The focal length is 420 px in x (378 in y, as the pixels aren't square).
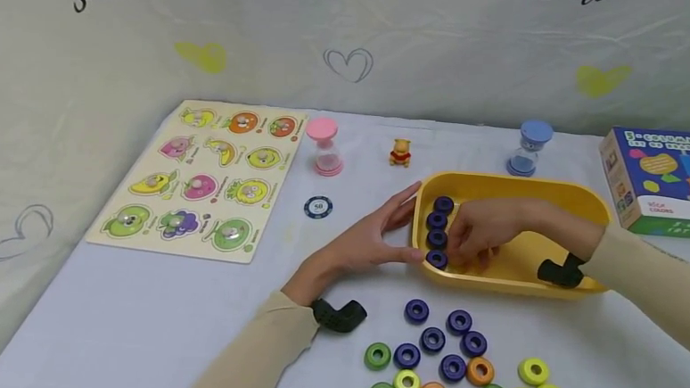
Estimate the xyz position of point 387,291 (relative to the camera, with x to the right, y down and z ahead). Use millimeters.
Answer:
(54, 131, 530)

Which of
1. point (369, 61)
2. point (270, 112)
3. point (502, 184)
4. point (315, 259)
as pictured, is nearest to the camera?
point (315, 259)

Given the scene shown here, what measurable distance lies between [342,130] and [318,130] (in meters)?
0.132

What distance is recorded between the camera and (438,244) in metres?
0.539

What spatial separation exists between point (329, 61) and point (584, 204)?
1.444ft

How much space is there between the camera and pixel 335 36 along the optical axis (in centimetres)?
60.4

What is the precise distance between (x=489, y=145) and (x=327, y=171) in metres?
0.261

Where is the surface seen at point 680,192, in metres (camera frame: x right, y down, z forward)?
(0.442, 0.000, 0.507)

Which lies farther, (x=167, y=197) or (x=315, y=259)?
(x=167, y=197)

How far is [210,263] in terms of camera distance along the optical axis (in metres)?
0.572

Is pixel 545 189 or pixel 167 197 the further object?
pixel 167 197

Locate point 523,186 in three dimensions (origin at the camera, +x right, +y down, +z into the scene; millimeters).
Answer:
(244, -11, 552)

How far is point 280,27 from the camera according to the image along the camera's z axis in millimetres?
605

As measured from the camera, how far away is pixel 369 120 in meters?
0.710

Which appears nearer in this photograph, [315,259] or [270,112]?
[315,259]

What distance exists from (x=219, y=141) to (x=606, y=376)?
0.624 metres

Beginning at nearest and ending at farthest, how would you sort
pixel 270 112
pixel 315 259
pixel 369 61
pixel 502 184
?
pixel 315 259 → pixel 502 184 → pixel 369 61 → pixel 270 112

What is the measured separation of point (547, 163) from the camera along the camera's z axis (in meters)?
0.625

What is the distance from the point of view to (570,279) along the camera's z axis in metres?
0.414

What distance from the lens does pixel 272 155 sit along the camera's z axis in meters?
0.667

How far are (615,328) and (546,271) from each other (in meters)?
0.122

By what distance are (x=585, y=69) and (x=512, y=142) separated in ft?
0.533

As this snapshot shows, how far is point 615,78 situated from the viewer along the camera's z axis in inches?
22.53
